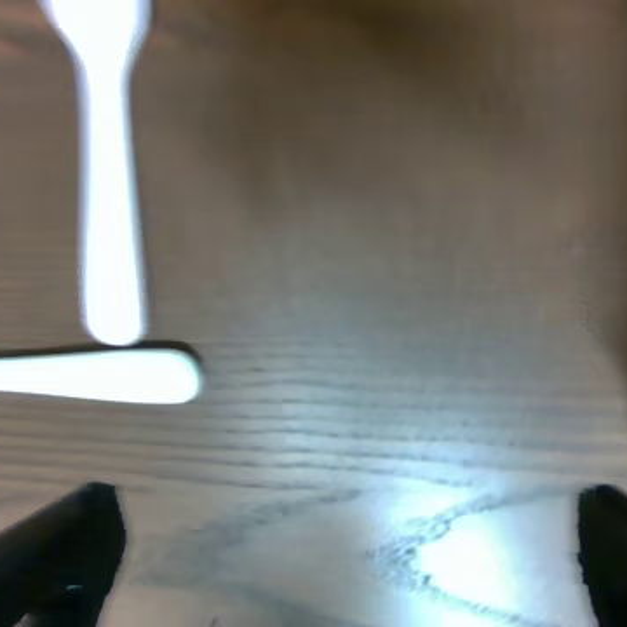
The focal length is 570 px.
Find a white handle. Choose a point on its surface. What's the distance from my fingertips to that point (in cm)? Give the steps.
Where the fingertips would meet: at (335, 514), depth ≈ 9.5 cm
White handle: at (134, 375), depth ≈ 23.2 cm
Forward = object depth - fingertip depth = 23.2 - 9.5 = 13.7 cm
Right of the fingertips ≈ -8.4 cm
Down from the fingertips ≈ -0.9 cm
Total distance = sqrt(forward^2 + right^2 + down^2) = sqrt(13.7^2 + (-8.4)^2 + (-0.9)^2) = 16.1 cm
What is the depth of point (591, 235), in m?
0.22
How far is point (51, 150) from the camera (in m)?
0.22
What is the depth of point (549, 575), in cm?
24.7
